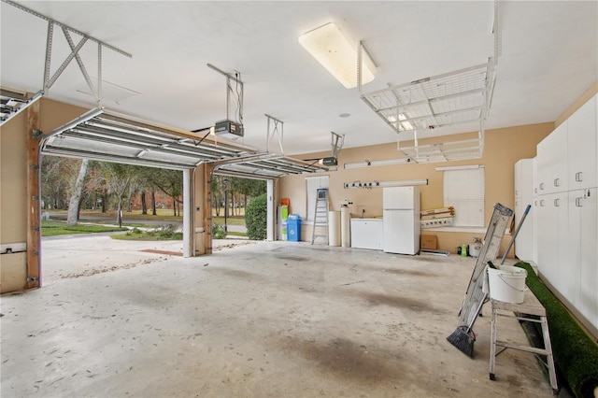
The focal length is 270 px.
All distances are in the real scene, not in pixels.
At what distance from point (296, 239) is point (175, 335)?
677 centimetres

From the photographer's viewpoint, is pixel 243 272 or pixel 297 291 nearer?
pixel 297 291

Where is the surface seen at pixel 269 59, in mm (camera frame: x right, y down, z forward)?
(-347, -1646, 3127)

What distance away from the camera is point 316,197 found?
922 cm

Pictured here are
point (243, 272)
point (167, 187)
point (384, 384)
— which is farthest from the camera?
point (167, 187)

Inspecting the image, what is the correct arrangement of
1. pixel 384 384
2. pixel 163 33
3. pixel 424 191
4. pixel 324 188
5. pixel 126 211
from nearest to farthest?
pixel 384 384, pixel 163 33, pixel 424 191, pixel 324 188, pixel 126 211

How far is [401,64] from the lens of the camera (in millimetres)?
3250

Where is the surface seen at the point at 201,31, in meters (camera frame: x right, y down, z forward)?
(-0.96, -1.64, 2.60)

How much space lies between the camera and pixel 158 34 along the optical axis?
2.65 meters

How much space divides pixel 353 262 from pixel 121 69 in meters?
5.40

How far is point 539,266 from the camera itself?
12.9 ft

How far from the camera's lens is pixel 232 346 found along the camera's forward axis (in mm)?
2533

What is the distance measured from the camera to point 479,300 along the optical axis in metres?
2.52

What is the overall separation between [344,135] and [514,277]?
5148 millimetres

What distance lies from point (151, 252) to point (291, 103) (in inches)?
240

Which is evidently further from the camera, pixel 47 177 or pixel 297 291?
pixel 47 177

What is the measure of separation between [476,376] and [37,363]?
3.62m

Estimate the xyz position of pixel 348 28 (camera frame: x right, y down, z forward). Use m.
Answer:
(0.47, -1.64, 2.54)

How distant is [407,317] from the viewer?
3148mm

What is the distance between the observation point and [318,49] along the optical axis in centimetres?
277

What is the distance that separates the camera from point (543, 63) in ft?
10.7

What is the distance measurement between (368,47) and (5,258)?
588cm
